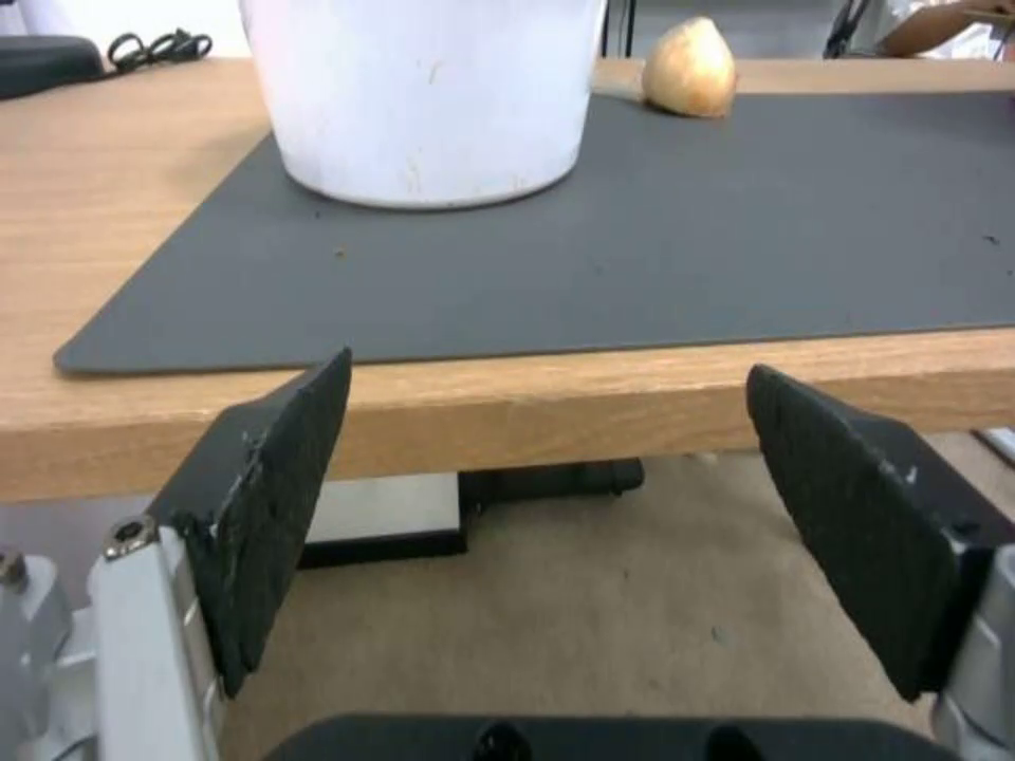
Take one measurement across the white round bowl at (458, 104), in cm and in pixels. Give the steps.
Actual size ≈ 18.8 cm
Edges: (265, 104), (588, 104)
Size in the image = 588 − 265 = 323 px
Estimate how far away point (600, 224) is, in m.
0.28
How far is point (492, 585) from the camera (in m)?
1.09
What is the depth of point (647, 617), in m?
1.04
